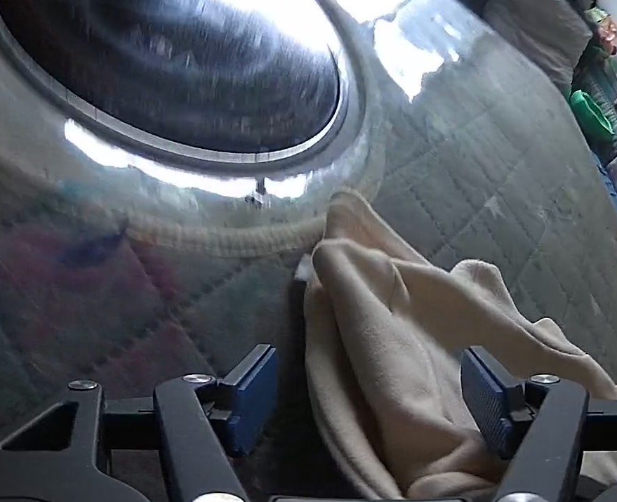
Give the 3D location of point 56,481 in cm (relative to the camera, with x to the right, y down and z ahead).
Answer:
(-3.9, 3.5, 6.7)

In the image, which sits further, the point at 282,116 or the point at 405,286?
the point at 282,116

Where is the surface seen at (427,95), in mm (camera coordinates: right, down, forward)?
(92, -122, 388)

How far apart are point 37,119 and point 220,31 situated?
0.132m

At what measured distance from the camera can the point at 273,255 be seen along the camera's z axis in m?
0.213

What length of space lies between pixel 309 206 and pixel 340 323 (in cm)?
8.4

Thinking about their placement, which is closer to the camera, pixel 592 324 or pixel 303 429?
pixel 303 429

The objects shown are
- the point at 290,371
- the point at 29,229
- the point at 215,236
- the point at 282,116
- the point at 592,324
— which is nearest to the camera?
the point at 29,229

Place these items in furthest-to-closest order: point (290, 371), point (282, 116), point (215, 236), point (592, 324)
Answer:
1. point (592, 324)
2. point (282, 116)
3. point (215, 236)
4. point (290, 371)

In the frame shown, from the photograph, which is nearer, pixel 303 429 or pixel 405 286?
pixel 303 429

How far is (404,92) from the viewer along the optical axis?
363 millimetres

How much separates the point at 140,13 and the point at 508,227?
287mm

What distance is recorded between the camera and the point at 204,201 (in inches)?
8.11

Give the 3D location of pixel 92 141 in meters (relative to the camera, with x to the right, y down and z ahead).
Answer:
(-0.084, -0.041, 0.184)

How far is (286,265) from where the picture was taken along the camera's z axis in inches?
8.47

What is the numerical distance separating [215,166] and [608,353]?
35.2 cm

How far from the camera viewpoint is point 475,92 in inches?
18.36

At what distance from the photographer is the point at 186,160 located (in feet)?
0.691

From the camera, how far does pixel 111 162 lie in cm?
18.6

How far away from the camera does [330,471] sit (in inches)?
6.31

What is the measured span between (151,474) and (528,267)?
0.310 m

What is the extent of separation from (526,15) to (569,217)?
1979mm

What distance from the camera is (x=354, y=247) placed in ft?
0.637
